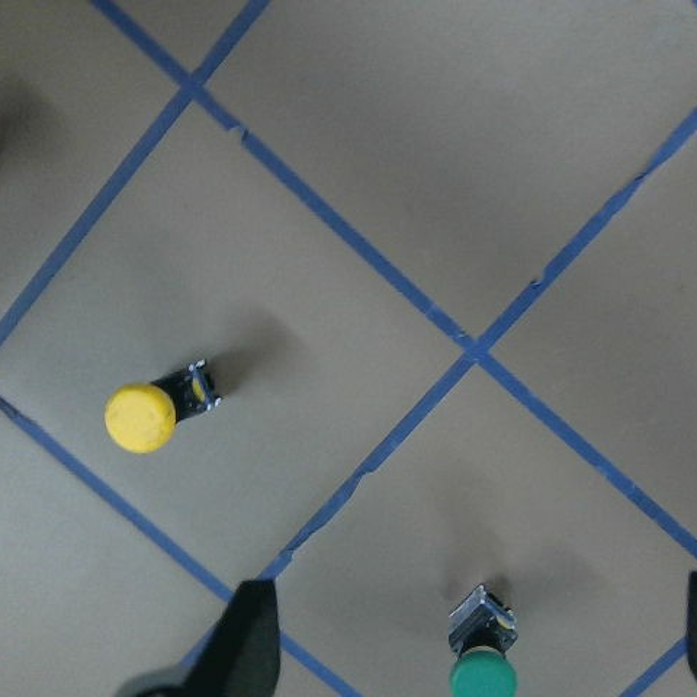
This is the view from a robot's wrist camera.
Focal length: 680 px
Which side of the fingers is the cap at (140, 417) on, and how far over? Tell me briefly.
Answer: The left/right gap between the gripper fingers and the cap at (140, 417) measures 169 mm left.
What's the depth to the cap at (140, 417)? Tell me briefly.
Answer: The cap at (140, 417) sits 367 mm from the camera.
